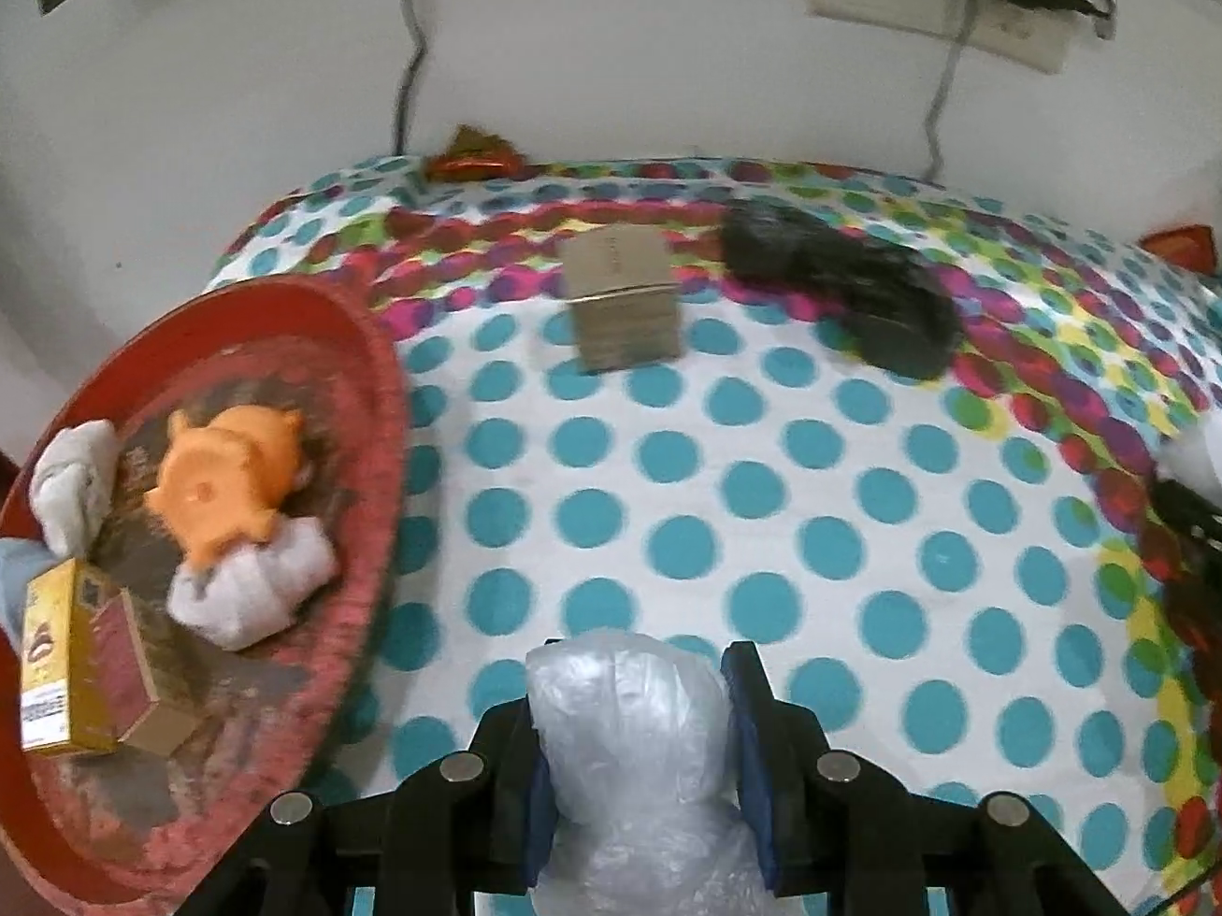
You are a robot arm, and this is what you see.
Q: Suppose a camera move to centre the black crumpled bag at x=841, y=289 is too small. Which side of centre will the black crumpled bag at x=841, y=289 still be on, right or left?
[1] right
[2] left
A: 1
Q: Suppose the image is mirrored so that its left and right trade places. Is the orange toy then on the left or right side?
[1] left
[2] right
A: 2
